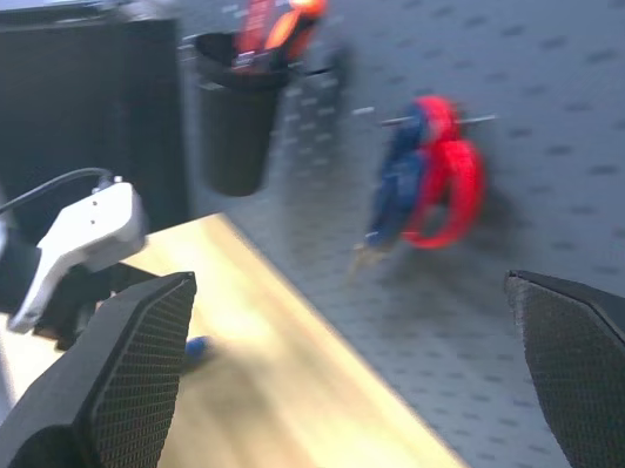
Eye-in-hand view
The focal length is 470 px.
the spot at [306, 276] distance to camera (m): 0.511
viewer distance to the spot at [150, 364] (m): 0.077
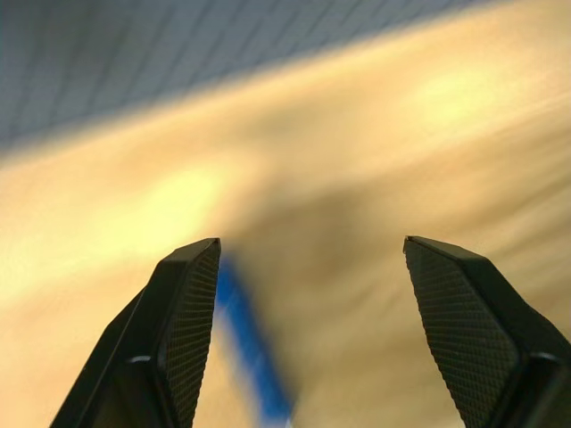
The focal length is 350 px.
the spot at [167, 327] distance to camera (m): 0.064
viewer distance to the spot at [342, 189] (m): 0.220
